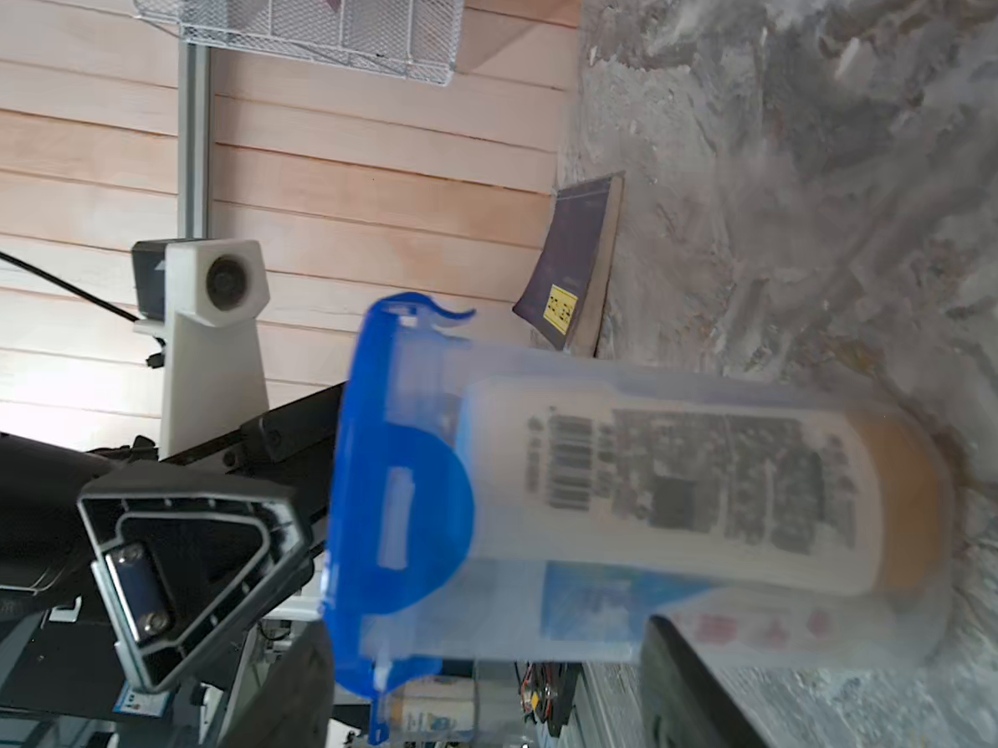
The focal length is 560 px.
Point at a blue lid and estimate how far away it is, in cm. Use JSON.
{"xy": [381, 448], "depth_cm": 11.4}
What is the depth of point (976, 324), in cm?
13.3
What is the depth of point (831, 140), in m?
0.188
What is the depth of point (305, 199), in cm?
70.0
